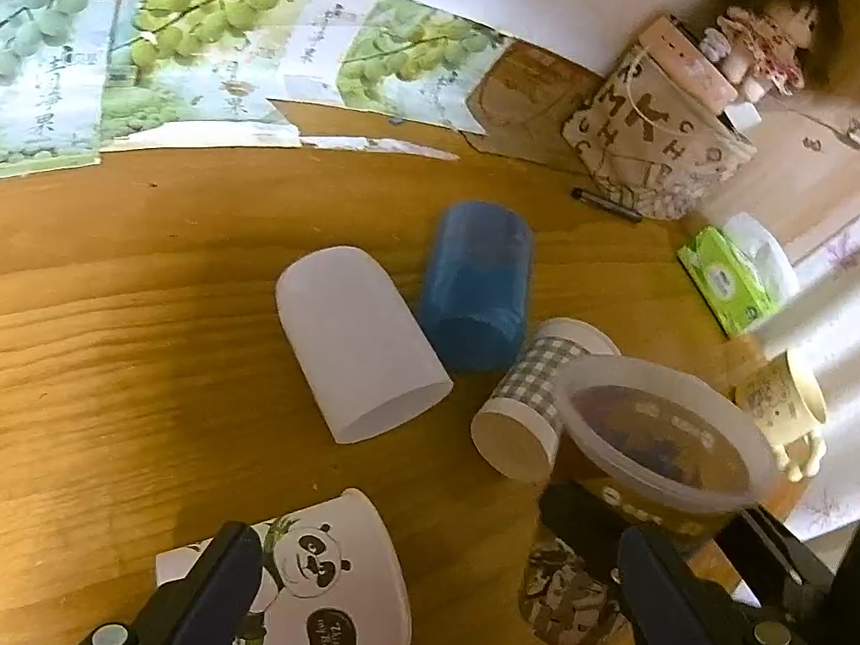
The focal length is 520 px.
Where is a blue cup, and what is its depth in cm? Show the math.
Location: (477, 279)
Edges: (424, 278), (527, 295)
Size in the image = sqrt((527 - 424)^2 + (295 - 278)^2) = 104 px
Actual size: about 6.5 cm
Depth = focal length * actual size / size in the image = 520 * 6.5 / 104 = 32.5 cm
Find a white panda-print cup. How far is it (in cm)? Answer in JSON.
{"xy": [332, 600], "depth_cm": 16.4}
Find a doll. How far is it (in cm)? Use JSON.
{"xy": [779, 31], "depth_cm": 39.2}
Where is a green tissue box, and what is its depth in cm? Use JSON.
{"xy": [727, 279], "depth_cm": 54.0}
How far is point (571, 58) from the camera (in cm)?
48.3
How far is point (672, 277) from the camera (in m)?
0.559
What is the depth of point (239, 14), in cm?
30.4
